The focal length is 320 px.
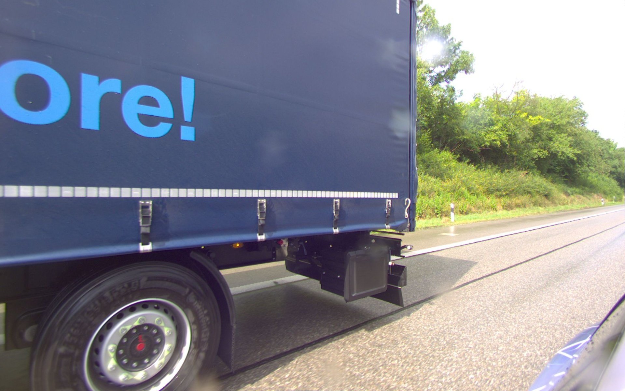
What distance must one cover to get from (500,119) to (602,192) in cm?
5003

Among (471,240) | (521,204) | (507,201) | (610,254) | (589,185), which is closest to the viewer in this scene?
(610,254)

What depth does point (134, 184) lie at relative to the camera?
69.8 inches

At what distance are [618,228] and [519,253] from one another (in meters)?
10.1

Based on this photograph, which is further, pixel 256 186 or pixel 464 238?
pixel 464 238

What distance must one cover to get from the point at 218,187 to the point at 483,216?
74.0 ft

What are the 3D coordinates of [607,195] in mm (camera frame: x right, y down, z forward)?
(64653, 833, 69729)

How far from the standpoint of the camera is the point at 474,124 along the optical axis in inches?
1375

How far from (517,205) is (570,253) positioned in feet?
86.6

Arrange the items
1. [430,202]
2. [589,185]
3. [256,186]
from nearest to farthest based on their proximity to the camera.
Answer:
[256,186] < [430,202] < [589,185]

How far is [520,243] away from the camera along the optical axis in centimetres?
961

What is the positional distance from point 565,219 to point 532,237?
36.0 ft

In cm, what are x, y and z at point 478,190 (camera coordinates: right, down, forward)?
(1417, -11, 2687)

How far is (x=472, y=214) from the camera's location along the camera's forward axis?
73.4ft

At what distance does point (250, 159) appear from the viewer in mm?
2372

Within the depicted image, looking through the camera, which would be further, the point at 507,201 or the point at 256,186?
the point at 507,201

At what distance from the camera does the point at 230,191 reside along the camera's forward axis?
2183 millimetres

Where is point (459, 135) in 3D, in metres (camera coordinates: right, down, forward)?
(15.15, -5.48, 32.47)

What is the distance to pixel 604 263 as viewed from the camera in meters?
6.89

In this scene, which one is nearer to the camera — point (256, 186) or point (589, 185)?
point (256, 186)

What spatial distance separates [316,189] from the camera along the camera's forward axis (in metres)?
2.67

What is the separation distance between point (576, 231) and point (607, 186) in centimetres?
7946

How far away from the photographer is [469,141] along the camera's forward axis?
114 ft
